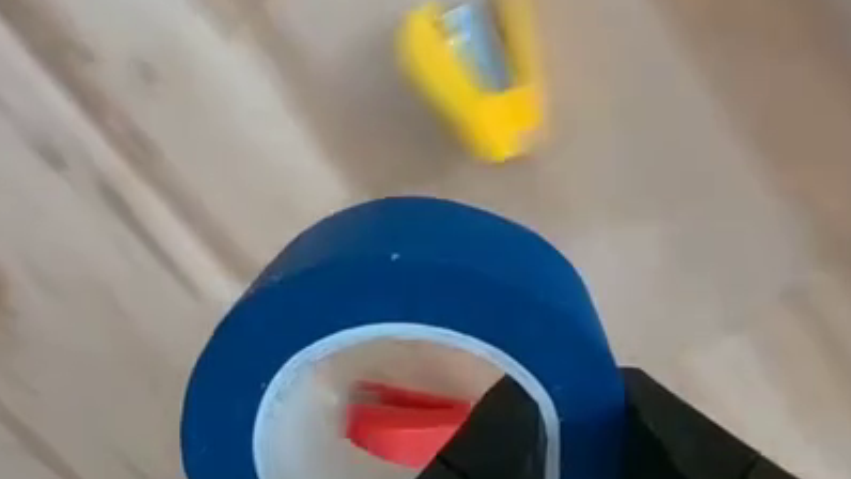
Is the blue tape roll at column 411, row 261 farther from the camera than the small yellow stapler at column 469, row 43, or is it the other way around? the small yellow stapler
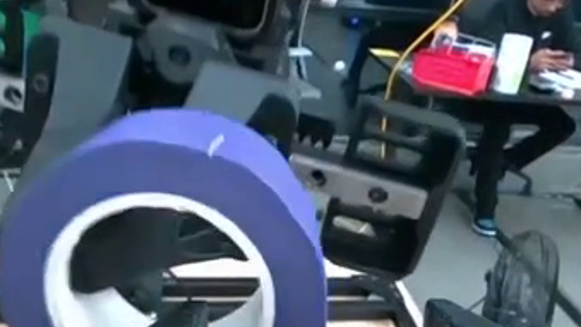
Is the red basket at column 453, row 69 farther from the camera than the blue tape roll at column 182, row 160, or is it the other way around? the red basket
